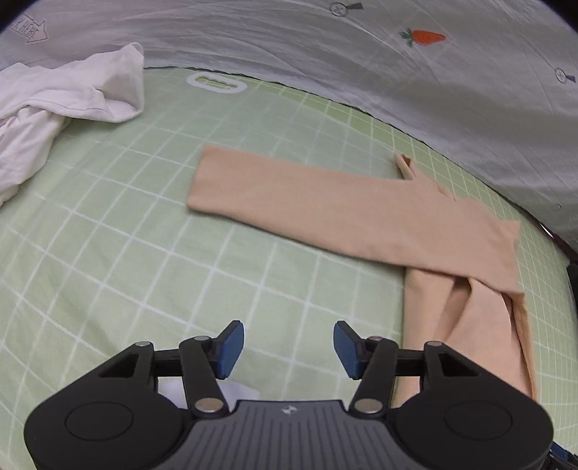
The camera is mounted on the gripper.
(1) Along the viewing direction, how far away is the spot at (x=94, y=345) (m)? Answer in JSON.
Solution: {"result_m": 0.151}
(2) Quick check: how far is the spot at (x=364, y=344) from the spot at (x=94, y=345) (m)? Answer in JSON.
Solution: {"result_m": 0.179}
(3) Is the spot at (x=87, y=298) more in the foreground than the spot at (x=142, y=229)? Answer in JSON.
Solution: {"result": true}
(4) Ranking the spot at (x=364, y=344) and the spot at (x=349, y=179) by distance from the camera, which comes out farther? Answer in JSON.
Solution: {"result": "spot at (x=349, y=179)"}
(5) Find out if the spot at (x=412, y=328) is farther than 0.4 m from the camera
Answer in JSON.
Solution: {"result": false}
(6) Estimate the camera's range to the spot at (x=242, y=316). Measure in m. Answer in JSON.
Solution: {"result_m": 0.192}
